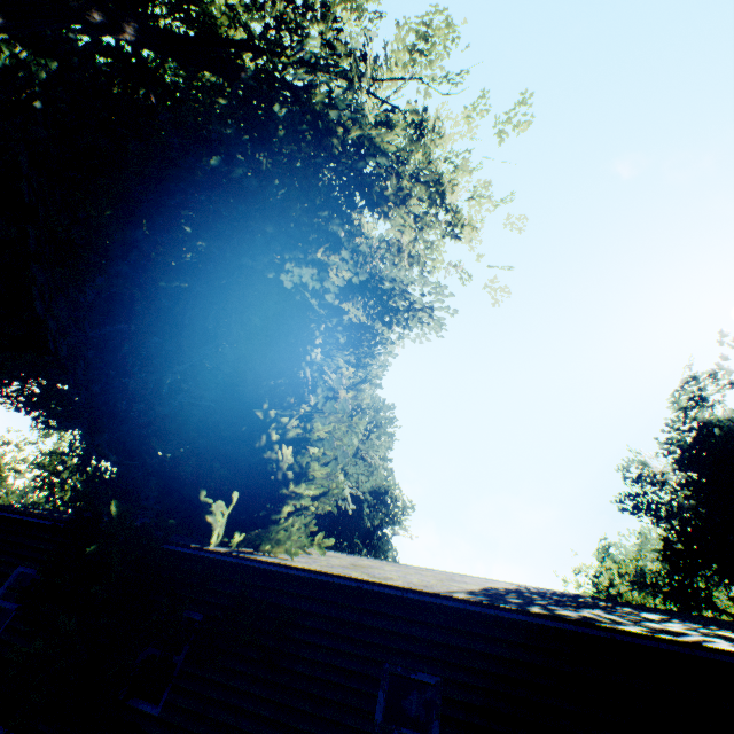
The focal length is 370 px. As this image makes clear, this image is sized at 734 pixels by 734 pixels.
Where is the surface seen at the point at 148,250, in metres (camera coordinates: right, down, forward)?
(-5.88, -3.13, 9.88)

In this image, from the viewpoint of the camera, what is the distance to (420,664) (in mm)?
6387

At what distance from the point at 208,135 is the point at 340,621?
37.0ft

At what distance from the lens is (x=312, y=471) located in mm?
10648

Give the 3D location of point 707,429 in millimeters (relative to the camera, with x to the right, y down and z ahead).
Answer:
(22020, 4048, 23766)

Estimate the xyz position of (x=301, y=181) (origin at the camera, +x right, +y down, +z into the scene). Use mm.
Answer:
(-1489, -4183, 8289)

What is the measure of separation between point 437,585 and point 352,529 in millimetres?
17212

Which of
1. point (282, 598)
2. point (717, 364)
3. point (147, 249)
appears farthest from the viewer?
point (717, 364)

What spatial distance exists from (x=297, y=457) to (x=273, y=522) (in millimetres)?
1898

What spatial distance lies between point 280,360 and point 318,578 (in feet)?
20.3

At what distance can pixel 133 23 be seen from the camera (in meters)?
6.03

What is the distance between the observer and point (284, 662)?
6855 millimetres

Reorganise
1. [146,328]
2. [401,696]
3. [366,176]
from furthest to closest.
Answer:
[401,696] > [146,328] > [366,176]

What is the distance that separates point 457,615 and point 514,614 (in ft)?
4.84

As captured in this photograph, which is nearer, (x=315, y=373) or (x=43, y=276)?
(x=43, y=276)

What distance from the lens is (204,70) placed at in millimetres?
7676

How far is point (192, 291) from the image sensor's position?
12.4 metres

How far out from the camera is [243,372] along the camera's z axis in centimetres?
1137

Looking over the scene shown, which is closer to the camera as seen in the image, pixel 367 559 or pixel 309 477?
pixel 309 477

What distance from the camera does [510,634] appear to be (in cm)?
640

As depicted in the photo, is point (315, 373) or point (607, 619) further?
point (315, 373)

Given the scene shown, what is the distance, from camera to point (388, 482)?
2523cm

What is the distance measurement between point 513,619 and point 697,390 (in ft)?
98.3
